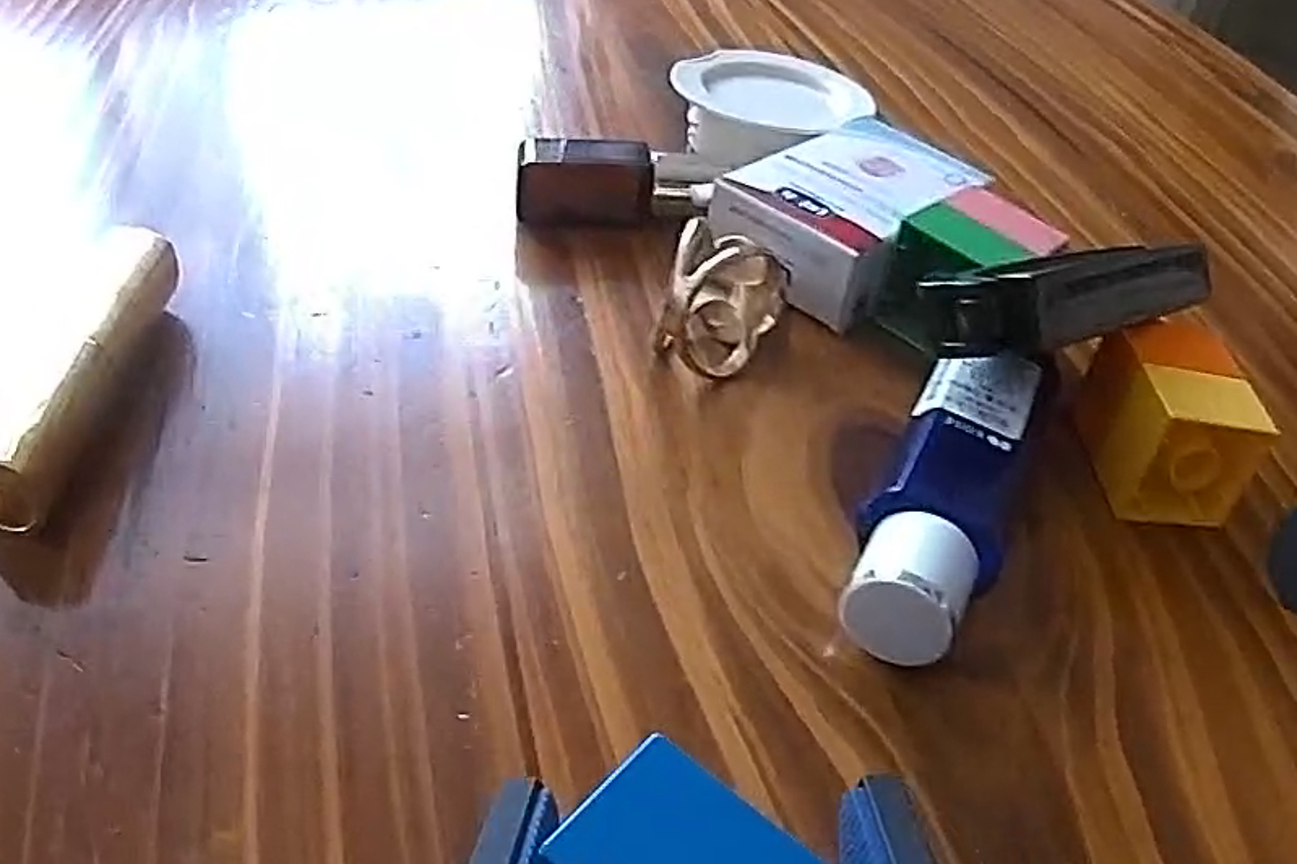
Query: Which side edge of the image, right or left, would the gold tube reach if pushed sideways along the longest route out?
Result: right
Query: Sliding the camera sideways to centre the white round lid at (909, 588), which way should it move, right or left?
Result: right
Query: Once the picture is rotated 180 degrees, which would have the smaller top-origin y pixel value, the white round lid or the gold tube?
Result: the white round lid
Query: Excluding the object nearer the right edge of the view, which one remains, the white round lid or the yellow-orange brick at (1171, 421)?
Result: the white round lid
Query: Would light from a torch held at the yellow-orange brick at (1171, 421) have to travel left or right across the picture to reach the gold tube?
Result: left
